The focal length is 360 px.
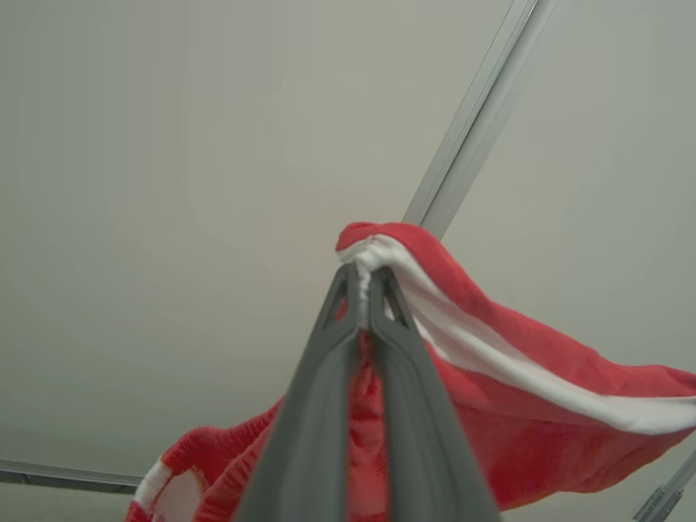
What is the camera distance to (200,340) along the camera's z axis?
48.4 centimetres

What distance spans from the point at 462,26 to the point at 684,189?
50.3 centimetres

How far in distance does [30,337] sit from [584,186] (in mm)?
783

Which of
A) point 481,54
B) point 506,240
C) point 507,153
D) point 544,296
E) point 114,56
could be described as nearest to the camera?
point 114,56

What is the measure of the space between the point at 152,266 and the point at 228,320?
0.113 meters

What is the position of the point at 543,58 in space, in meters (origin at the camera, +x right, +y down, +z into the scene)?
(0.260, -0.271, 0.440)

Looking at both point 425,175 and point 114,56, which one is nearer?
point 114,56

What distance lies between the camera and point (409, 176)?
464 mm

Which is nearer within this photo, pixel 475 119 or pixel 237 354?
pixel 475 119

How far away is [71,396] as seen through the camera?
0.477 meters

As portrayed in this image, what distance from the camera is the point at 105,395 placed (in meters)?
0.486

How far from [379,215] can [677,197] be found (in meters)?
0.547

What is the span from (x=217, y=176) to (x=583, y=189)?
0.528 metres

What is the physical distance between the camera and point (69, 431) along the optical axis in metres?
0.493

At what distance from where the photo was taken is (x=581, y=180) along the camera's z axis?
0.515 m

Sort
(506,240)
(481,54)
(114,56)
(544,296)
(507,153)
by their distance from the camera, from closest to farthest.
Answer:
(114,56)
(481,54)
(507,153)
(506,240)
(544,296)

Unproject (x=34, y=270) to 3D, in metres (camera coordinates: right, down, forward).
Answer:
(-0.357, 0.011, 0.419)

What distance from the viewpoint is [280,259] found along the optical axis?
18.40 inches

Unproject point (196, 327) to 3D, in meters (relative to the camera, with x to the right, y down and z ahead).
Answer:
(-0.195, 0.085, 0.477)

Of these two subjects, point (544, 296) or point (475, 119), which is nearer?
point (475, 119)

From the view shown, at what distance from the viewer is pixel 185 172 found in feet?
1.353

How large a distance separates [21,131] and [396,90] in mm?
407

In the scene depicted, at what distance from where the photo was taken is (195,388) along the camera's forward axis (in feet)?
1.664
